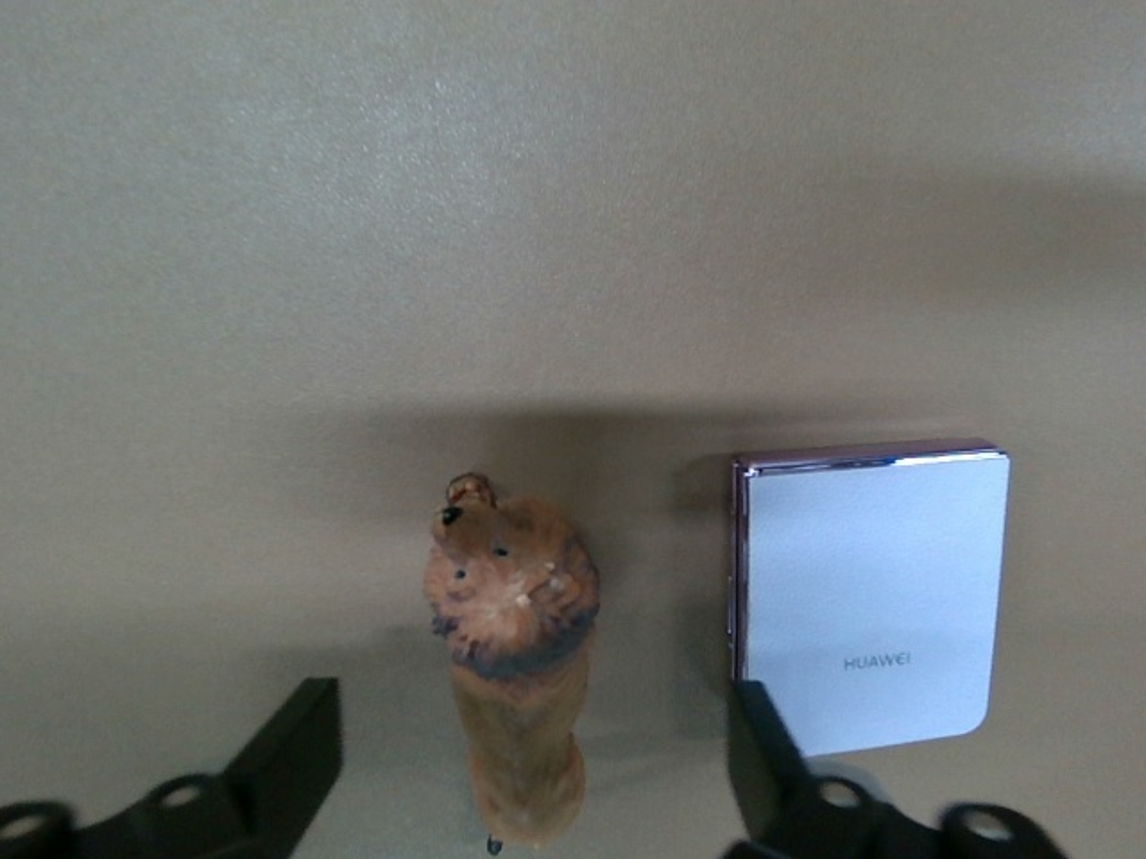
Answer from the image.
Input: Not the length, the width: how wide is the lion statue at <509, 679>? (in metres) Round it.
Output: 0.03 metres
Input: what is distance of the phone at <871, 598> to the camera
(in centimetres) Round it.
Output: 19 centimetres
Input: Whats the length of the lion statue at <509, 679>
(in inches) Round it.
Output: 4 inches
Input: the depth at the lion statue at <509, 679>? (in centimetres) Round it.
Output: 16 centimetres
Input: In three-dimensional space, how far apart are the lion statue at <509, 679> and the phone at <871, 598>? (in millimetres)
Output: 103 millimetres
